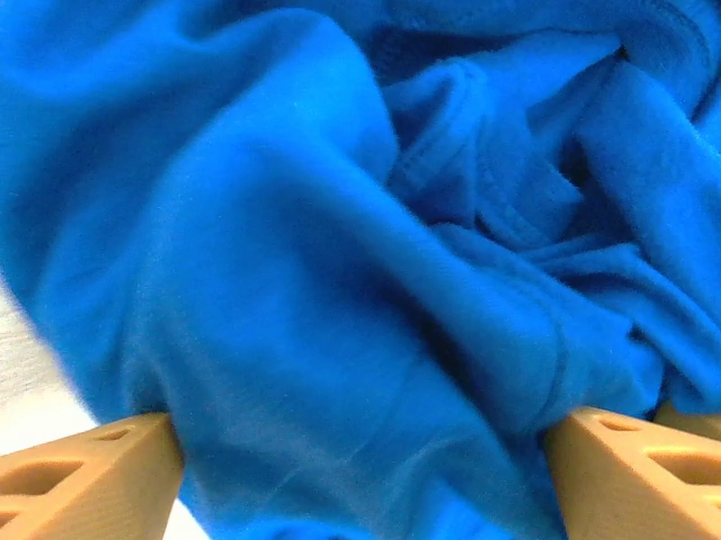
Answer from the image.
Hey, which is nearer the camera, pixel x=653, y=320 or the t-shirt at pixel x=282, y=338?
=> The t-shirt at pixel x=282, y=338.
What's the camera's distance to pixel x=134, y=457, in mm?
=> 76 mm.
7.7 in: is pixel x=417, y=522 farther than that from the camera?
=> Nope.
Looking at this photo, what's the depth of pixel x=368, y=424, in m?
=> 0.075 m.
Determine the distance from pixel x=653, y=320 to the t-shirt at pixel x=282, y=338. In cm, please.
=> 7.9 cm.
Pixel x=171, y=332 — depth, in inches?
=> 2.9 in.
